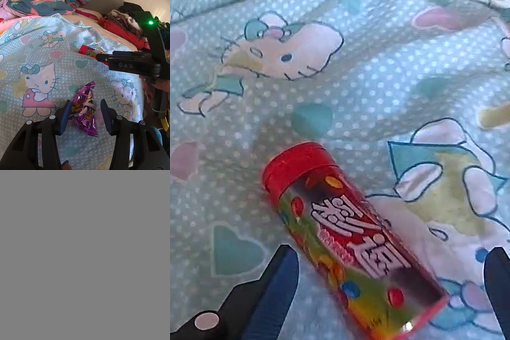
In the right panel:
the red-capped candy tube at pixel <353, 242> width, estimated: 1.3 inches
